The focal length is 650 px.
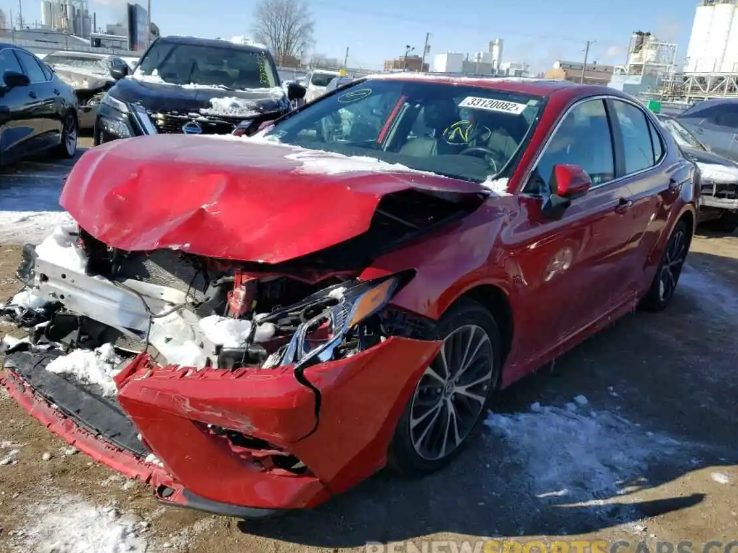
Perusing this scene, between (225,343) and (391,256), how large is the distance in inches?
28.0

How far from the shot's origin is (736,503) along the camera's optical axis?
3.03 metres

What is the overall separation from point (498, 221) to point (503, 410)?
120 cm

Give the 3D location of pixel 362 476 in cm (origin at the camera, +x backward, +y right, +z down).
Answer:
(-254, -3, 78)

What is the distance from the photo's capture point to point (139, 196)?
276 centimetres

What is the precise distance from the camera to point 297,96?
851cm

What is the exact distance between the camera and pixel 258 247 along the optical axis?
2417mm

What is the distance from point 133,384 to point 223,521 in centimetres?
76

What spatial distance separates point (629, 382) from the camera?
4205mm

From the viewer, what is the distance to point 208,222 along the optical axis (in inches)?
99.8

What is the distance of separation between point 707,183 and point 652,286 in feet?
14.2

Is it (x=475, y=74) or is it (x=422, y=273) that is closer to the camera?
(x=422, y=273)

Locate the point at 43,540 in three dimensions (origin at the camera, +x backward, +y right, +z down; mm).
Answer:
(-2406, -1185, 965)

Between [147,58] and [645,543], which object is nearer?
[645,543]

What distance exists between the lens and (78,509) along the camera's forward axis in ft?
8.46

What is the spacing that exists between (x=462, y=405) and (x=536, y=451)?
50cm

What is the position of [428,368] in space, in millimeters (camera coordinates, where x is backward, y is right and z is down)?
(-2788, 256, 392)

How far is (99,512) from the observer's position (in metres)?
2.58

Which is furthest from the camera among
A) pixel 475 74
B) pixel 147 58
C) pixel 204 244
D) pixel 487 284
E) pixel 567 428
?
pixel 147 58

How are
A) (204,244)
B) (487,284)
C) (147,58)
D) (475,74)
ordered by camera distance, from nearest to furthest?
(204,244), (487,284), (475,74), (147,58)

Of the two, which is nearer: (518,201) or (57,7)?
(518,201)

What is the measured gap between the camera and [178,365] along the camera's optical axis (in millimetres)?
2369

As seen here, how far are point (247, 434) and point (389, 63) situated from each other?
49.3m
